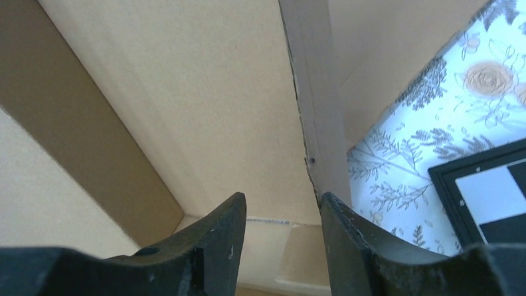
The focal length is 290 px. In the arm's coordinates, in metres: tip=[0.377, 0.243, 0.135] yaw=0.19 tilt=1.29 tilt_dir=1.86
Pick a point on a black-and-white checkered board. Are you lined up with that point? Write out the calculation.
Black-and-white checkered board: at (513, 192)
Spot straight below the gripper: (333, 233)
Gap right in the picture ~ 0.137 m
Gap up in the picture ~ 0.017 m
Picture right, in the arm's axes = (cos(yaw), sin(yaw)) = (cos(0.19), sin(0.19)) = (0.982, 0.189)
Picture up, in the arm's axes = (-sin(yaw), cos(yaw)) = (-0.189, 0.982)
Move = gap right * picture right + gap up * picture up = 0.137 * (0.982, 0.189) + 0.017 * (-0.189, 0.982) = (0.131, 0.043) m
New position = tip + move = (0.377, 0.243) + (0.131, 0.043) = (0.508, 0.286) m
Length of the move = sqrt(0.131**2 + 0.043**2) = 0.138 m
Lined up (within 0.02 m)? 0.138 >= 0.02, so no
